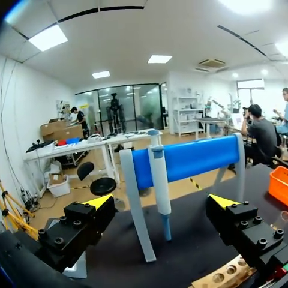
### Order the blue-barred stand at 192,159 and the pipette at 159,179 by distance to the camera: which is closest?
pipette

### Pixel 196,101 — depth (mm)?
4537

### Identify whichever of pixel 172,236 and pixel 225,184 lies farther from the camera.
pixel 225,184

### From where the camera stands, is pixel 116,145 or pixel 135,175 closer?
pixel 135,175

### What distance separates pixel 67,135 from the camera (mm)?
2591

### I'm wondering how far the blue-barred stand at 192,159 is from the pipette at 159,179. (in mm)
85

